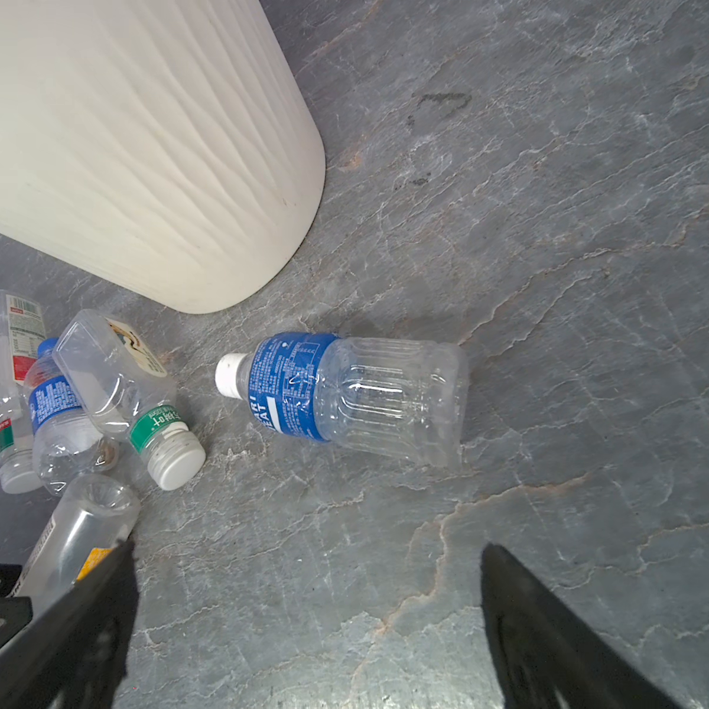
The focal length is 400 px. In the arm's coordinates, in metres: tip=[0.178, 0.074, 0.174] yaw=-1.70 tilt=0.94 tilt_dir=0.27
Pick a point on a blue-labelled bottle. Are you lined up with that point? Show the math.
Blue-labelled bottle: at (347, 396)
Where the gripper would land, going straight down: (437, 532)
Offset right in the image ≈ -0.028 m
Offset up in the image ≈ 0.065 m
Image right, in the arm's axes = (cos(yaw), sin(yaw)) = (cos(-1.70), sin(-1.70)) = (-0.129, -0.992)
Image up, in the arm's axes = (-sin(yaw), cos(yaw)) = (0.992, -0.129)
Move = offset right · image right + offset up · image up = -0.028 · (-0.129, -0.992) + 0.065 · (0.992, -0.129) = (0.068, 0.019) m
New position = tip + move = (0.178, 0.074) + (0.068, 0.019) = (0.246, 0.093) m
Length of the move = √(0.068² + 0.019²) = 0.071 m
Lined up (within 0.02 m)? 0.071 ≥ 0.02, so no
